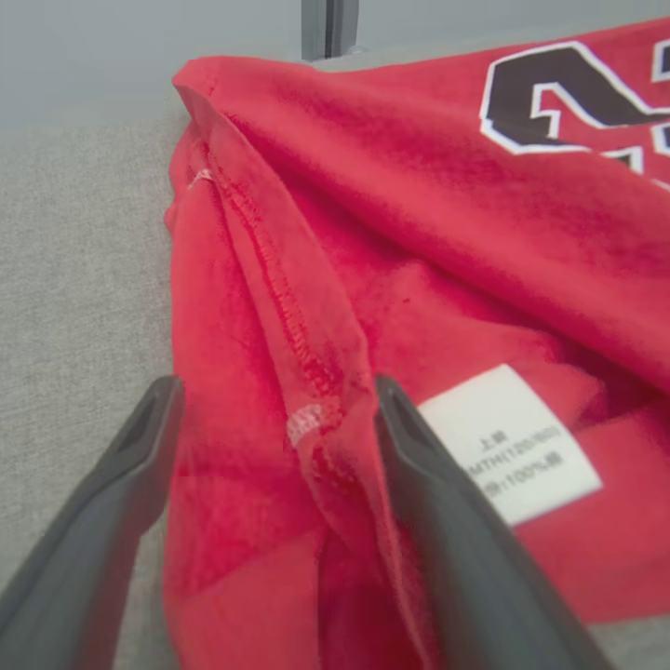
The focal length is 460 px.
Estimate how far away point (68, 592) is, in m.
0.059
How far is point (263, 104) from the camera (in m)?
0.179
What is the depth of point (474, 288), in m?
0.127
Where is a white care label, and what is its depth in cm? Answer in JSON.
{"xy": [510, 442], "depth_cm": 8.8}
